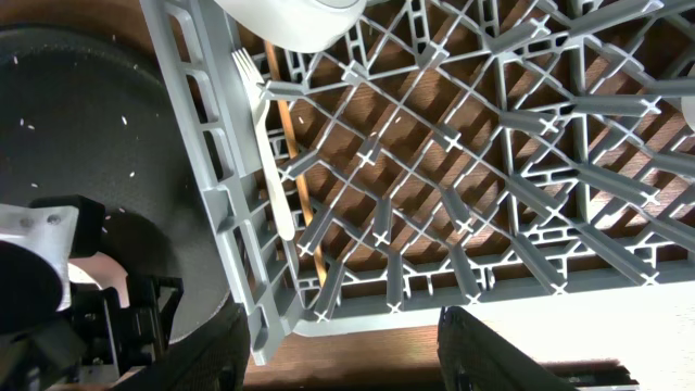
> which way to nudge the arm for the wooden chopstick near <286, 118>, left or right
left
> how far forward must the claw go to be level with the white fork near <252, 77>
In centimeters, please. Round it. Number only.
22
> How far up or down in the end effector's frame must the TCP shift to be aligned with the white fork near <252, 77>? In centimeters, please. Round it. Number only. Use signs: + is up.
4
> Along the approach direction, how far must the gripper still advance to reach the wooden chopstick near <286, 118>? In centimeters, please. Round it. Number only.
22
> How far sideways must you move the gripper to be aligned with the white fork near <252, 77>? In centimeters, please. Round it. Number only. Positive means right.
-7
